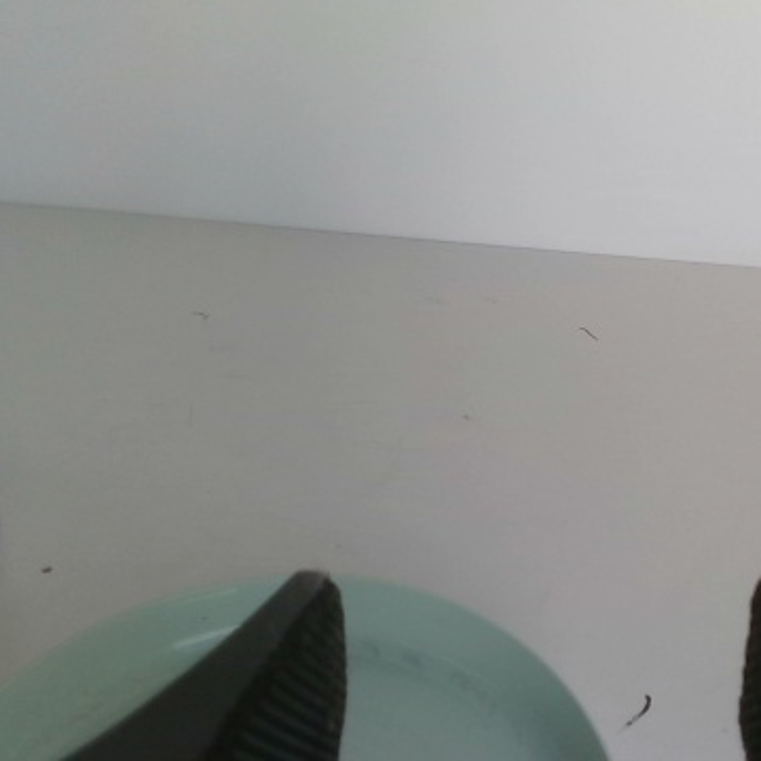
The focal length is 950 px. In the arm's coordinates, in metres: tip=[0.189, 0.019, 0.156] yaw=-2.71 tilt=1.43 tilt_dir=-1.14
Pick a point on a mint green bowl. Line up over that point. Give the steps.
Mint green bowl: at (419, 688)
Going straight down, the gripper lands: below the picture
Gap right in the picture ≈ -0.024 m
Gap up in the picture ≈ 0.136 m
Picture right, in the arm's axes = (cos(yaw), sin(yaw)) = (cos(-2.71), sin(-2.71)) = (-0.908, -0.418)
Picture up, in the arm's axes = (-sin(yaw), cos(yaw)) = (0.418, -0.908)
Move = gap right × picture right + gap up × picture up = -0.024 × (-0.908, -0.418) + 0.136 × (0.418, -0.908) = (0.079, -0.113) m
New position = tip + move = (0.189, 0.019) + (0.079, -0.113) = (0.268, -0.094) m
Length of the move = √(0.079² + (-0.113)²) = 0.138 m
Lined up before the move (within 0.02 m)? 0.138 ≥ 0.02, so no
